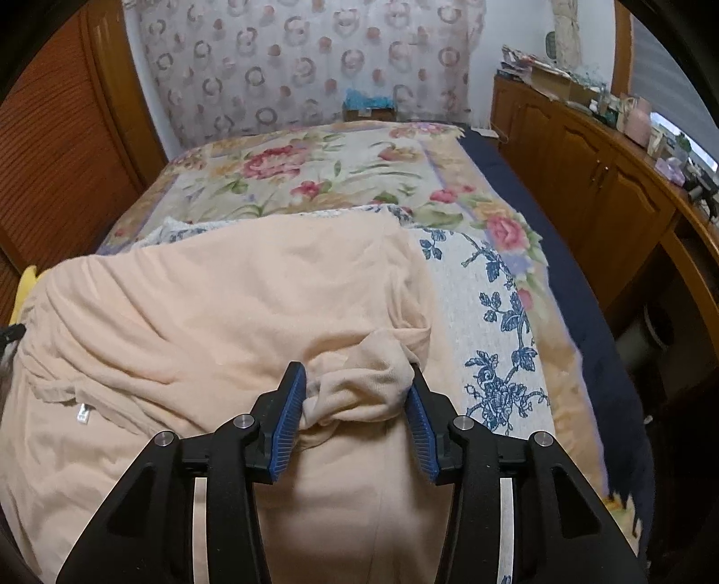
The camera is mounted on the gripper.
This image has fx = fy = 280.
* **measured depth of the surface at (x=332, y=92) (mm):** 1430
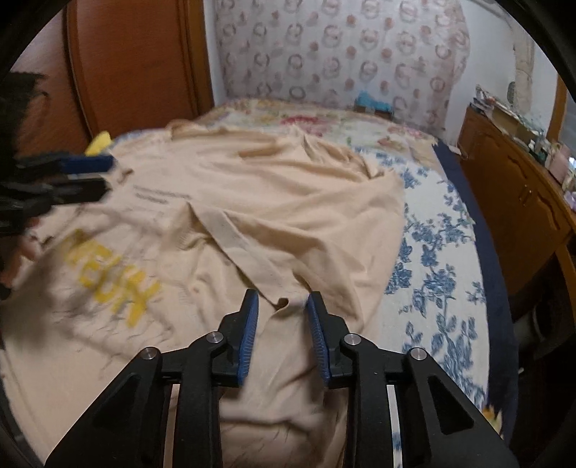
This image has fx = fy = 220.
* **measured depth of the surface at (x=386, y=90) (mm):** 1412
